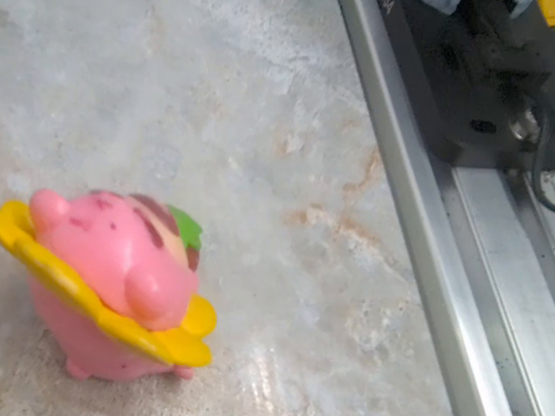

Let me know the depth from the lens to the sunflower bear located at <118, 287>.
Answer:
10.1 cm
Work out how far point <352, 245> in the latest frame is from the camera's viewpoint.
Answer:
19.7 cm
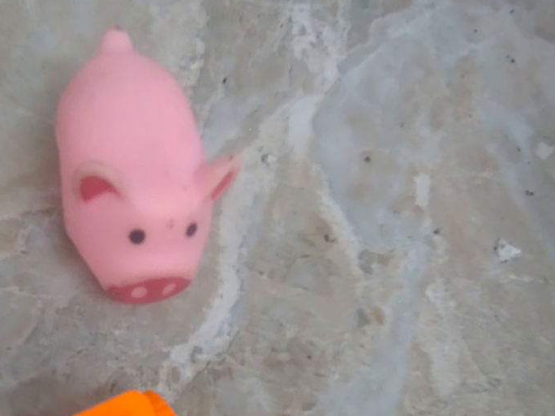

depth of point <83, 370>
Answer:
10.4 cm
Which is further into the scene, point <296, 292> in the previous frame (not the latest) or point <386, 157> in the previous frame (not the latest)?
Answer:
point <386, 157> in the previous frame (not the latest)
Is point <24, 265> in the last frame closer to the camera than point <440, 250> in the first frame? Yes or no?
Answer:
yes
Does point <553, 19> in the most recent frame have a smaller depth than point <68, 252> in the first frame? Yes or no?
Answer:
no
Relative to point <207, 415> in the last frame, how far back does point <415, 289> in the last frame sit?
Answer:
4.2 cm
